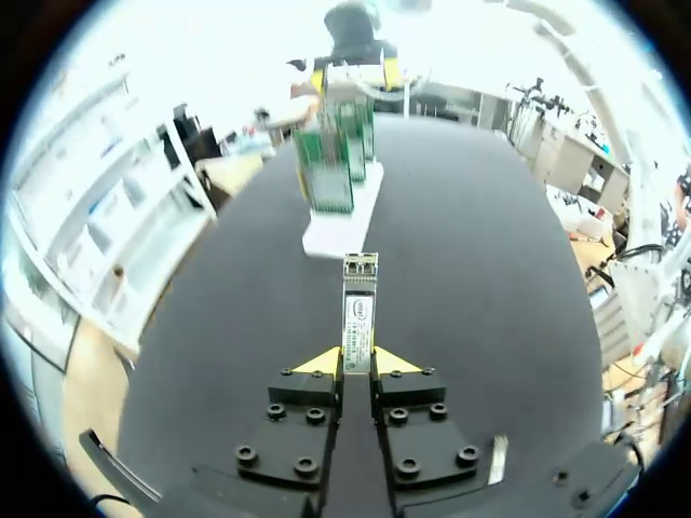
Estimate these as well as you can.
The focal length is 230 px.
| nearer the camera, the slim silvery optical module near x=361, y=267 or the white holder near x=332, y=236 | The slim silvery optical module |
